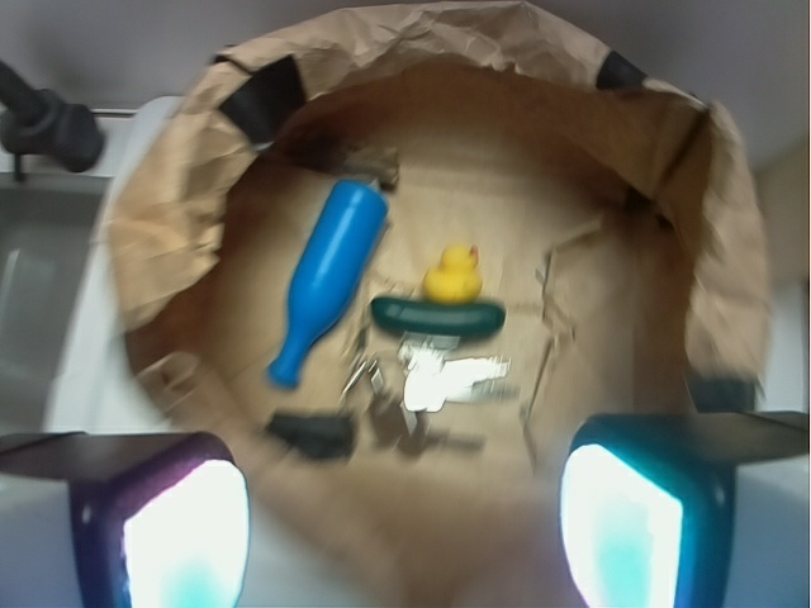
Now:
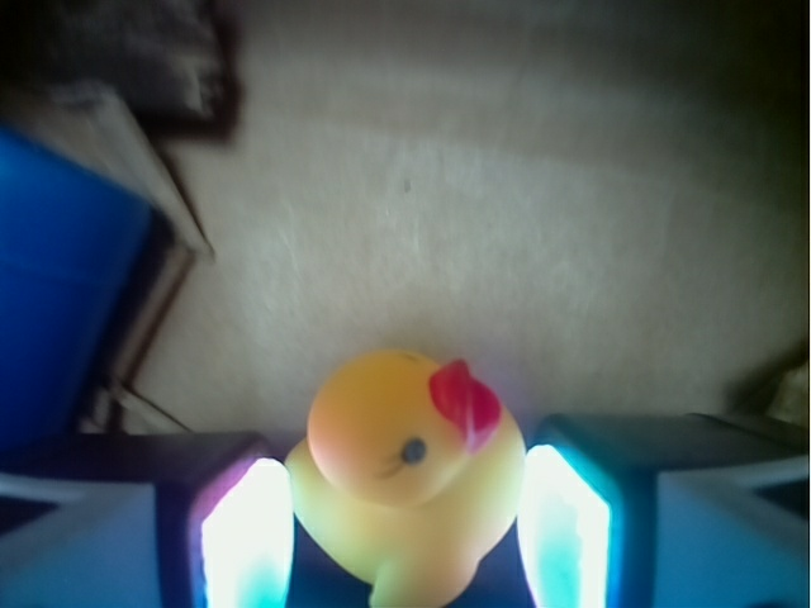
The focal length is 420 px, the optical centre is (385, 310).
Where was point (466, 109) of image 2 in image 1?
[465, 179]
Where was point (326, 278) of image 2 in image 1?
[426, 231]
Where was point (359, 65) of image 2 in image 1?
[433, 167]
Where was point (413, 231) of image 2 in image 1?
[452, 215]
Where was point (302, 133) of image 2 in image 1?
[415, 187]
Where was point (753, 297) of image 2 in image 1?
[554, 229]
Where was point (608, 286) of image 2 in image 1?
[510, 228]
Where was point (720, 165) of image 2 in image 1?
[540, 191]
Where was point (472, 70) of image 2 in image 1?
[466, 168]
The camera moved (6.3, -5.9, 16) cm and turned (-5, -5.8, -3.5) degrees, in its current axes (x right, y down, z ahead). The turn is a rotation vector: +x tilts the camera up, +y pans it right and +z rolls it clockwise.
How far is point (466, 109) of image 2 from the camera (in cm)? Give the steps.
In image 1: (465, 179)
Lens distortion: small
Without the rotation = (465, 179) rotated by (5, 5.8, 3.5) degrees = (523, 140)
Parallax in x = 523 − 466 = 57 px
Pixels from centre = 523 − 385 = 138 px
Depth = (focal length × move right − pixels from centre × move ahead) / parallax = (420 × 6.3 − 138 × 16) / 57 = (2646 − 2208) / 57 = 438 / 57 = 7.7 cm
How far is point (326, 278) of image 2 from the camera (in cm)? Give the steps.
In image 1: (426, 231)
Lens distortion: small
Without the rotation = (426, 231) rotated by (5, 5.8, 3.5) degrees = (477, 195)
Parallax in x = 477 − 326 = 151 px
Pixels from centre = 477 − 385 = 92 px
Depth = (focal length × move right − pixels from centre × move ahead) / parallax = (420 × 6.3 − 92 × 16) / 151 = (2646 − 1472) / 151 = 1174 / 151 = 7.8 cm
